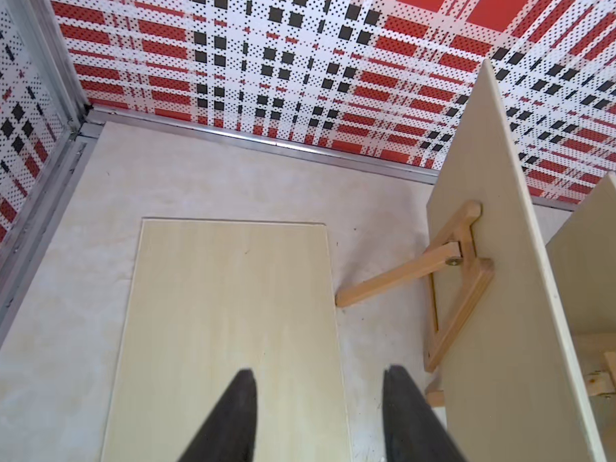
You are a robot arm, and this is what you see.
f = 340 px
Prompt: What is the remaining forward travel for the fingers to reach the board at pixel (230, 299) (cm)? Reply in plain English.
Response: Measured along the approach axis, the fingertips are short of the board at pixel (230, 299) by 32.3 cm.

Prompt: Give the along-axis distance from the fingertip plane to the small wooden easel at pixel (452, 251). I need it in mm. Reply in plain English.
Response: Along the tool axis, the small wooden easel at pixel (452, 251) sits beyond the tool tip by 256 mm.

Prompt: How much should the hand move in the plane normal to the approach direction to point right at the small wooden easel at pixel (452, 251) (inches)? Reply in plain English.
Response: To center the small wooden easel at pixel (452, 251) on the tool axis, the gripper moves 6.0 in right and 5.6 in down.

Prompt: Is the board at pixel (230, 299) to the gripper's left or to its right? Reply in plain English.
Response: Relative to the gripper, the board at pixel (230, 299) is on the left.

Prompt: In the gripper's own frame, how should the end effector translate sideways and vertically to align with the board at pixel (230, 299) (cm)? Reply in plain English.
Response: To line the gripper up with the board at pixel (230, 299) in its own frame, it should move 13.0 cm left and 27.1 cm down.

